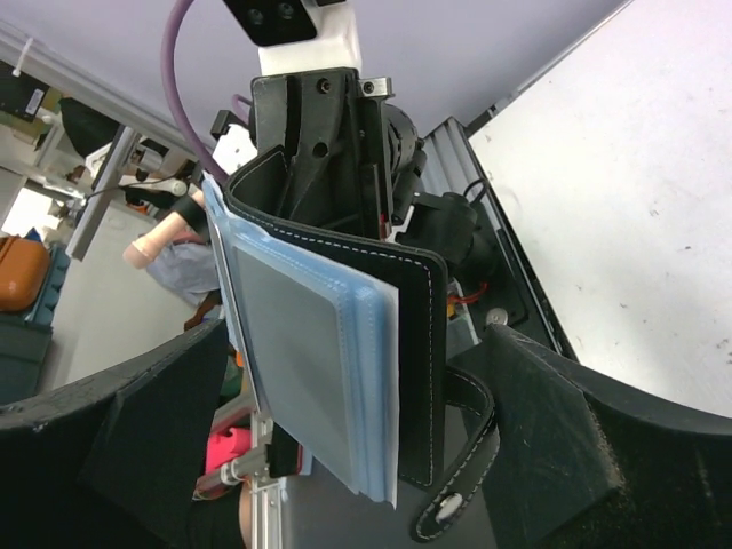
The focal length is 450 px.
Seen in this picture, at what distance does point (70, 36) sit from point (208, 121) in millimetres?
196

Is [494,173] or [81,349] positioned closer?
[494,173]

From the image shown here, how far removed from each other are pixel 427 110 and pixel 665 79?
1.091 feet

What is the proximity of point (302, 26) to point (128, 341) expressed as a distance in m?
2.523

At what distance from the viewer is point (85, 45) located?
57.4 centimetres

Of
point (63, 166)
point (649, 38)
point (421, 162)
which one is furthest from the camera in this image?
point (63, 166)

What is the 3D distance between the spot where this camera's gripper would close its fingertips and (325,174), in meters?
0.109

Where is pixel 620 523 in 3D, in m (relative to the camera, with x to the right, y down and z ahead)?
(0.041, 0.040, 0.072)

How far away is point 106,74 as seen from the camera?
608mm

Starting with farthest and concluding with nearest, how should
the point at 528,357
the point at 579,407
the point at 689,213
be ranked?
the point at 689,213, the point at 528,357, the point at 579,407

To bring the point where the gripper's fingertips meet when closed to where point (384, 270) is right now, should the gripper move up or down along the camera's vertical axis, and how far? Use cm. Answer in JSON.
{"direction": "up", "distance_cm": 1.9}

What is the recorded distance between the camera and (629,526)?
70 mm

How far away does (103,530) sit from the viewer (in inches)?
3.06

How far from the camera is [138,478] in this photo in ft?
0.290

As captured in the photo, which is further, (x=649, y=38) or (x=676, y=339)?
(x=649, y=38)

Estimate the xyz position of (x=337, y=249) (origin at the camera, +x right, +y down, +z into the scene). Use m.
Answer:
(-0.007, -0.006, 0.127)

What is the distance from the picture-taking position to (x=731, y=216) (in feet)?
1.365

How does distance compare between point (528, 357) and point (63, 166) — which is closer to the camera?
point (528, 357)

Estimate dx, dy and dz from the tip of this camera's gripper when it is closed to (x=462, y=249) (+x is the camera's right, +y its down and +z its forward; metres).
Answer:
(0.114, -0.045, 0.359)

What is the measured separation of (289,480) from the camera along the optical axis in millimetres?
726

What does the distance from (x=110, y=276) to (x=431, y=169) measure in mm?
2342

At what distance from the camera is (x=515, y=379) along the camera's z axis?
0.117 m

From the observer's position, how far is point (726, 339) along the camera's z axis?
15.23 inches

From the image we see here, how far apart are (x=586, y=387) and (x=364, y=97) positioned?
0.195 meters

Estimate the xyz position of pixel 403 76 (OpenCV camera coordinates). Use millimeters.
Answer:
(60, -298, 680)

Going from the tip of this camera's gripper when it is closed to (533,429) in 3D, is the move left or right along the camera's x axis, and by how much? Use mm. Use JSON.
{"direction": "right", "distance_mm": 43}

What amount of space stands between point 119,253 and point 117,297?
311 millimetres
